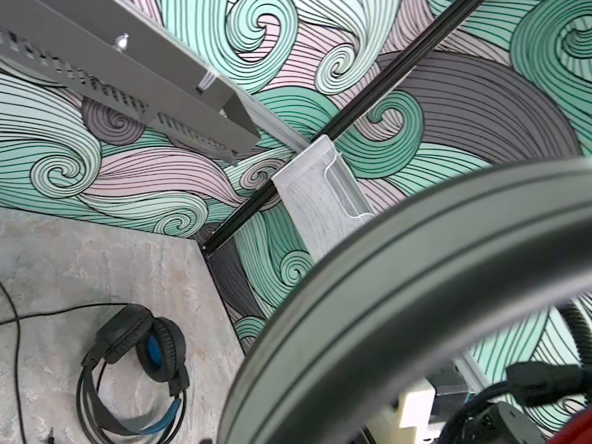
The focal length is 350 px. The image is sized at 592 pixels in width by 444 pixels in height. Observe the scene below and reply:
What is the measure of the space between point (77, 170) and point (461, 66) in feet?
2.544

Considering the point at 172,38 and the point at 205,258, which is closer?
the point at 172,38

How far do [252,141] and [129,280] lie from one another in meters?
0.380

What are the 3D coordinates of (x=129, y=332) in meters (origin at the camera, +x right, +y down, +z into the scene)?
(-0.261, 0.162, 0.506)

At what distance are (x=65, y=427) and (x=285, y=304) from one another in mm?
542

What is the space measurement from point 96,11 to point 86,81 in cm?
12.7

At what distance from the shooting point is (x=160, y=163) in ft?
2.369

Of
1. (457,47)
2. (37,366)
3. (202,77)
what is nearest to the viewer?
(37,366)

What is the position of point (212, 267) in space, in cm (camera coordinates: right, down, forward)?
(-25.4, 13.0, 103.1)

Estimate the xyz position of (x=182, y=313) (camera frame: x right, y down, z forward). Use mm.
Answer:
(-258, 195, 758)

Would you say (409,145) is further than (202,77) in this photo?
Yes

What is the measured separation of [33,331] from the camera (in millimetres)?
467

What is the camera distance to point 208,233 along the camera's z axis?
1015 millimetres

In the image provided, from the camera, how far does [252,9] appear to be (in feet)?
1.905

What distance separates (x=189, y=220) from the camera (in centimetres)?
92.3

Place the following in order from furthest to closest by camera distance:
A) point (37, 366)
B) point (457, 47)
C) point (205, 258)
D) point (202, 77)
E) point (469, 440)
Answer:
point (205, 258) > point (457, 47) > point (202, 77) > point (37, 366) > point (469, 440)

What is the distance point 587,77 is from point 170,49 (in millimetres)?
681

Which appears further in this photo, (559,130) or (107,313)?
(559,130)

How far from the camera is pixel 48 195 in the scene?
611 millimetres

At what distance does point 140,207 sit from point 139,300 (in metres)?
0.213

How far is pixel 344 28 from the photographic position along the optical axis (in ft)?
2.330

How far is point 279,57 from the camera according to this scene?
2.234ft

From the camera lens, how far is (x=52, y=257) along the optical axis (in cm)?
56.8
